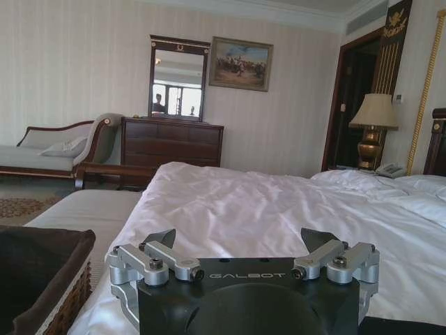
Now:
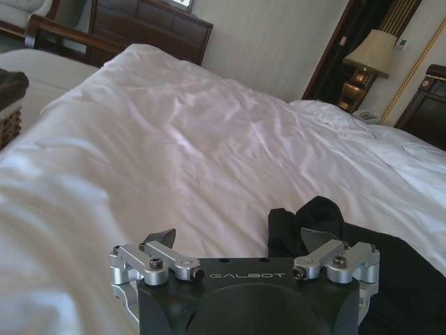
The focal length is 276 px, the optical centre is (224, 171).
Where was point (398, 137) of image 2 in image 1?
[431, 183]
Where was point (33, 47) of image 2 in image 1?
[82, 187]
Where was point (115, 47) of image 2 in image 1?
[145, 171]
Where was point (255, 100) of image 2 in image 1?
[278, 188]
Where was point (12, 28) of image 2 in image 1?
[61, 173]
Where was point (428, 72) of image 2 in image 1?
[434, 117]
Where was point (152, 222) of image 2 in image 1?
out of view
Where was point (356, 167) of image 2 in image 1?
[396, 232]
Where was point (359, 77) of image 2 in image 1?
[370, 136]
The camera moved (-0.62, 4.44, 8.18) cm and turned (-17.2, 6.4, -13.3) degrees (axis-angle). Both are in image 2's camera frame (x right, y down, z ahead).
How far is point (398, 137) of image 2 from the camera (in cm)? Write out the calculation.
Same point in image 1: (431, 183)
Lens distortion: small
Corrected for the turn = (431, 183) rotated by (17.2, -6.4, 13.3) degrees = (389, 143)
Parallax in x = 389 - 398 = -9 px, too small to triangulate
Depth by eye ≈ 183.1 cm
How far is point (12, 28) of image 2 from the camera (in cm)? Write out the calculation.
Same point in image 1: (61, 173)
Lens distortion: small
Corrected for the turn = (61, 173) rotated by (17.2, -6.4, 13.3) degrees = (18, 37)
Parallax in y = 37 - 28 = 9 px, too small to triangulate
Depth by eye ≈ 238.1 cm
